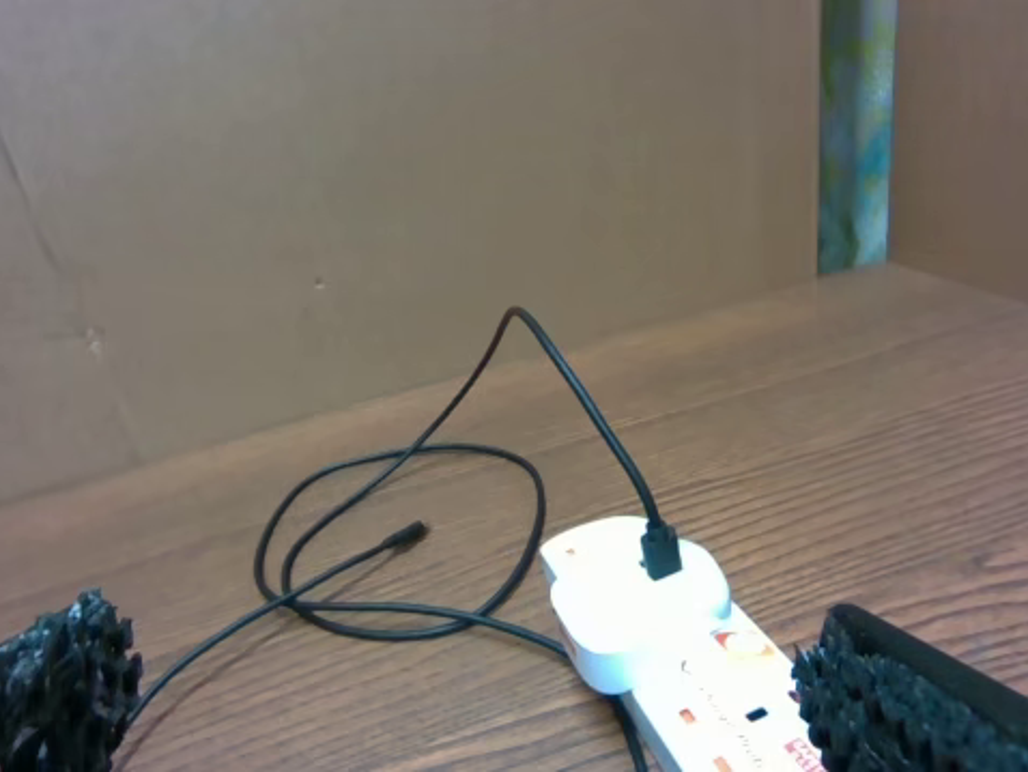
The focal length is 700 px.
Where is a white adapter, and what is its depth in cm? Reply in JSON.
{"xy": [669, 650], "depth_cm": 26.8}
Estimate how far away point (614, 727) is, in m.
0.29
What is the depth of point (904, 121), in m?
0.62
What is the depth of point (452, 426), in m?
0.55
